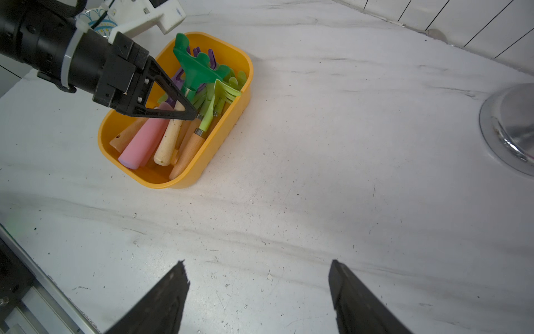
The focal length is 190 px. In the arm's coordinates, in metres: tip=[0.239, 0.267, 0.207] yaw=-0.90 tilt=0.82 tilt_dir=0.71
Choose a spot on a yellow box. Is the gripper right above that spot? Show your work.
Yellow box: pixel (115, 122)
Spot straight below the gripper: (265, 252)
Offset right in the picture ≈ -0.236 m
Offset up in the picture ≈ 0.174 m
Picture right, in the arm's axes = (cos(yaw), sin(yaw)) = (cos(-0.90), sin(-0.90)) = (0.622, -0.783)
Picture up, in the arm's axes = (-sin(yaw), cos(yaw)) = (0.783, 0.622)
Move = offset right × picture right + offset up × picture up = -0.236 × (0.622, -0.783) + 0.174 × (0.783, 0.622) = (-0.011, 0.293) m
Goal = tip + move = (0.239, 0.267) + (-0.011, 0.293) = (0.228, 0.560) m
Distance to move = √((-0.011)² + 0.293²) = 0.293 m
Lined up (within 0.02 m)? 0.293 ≥ 0.02, so no
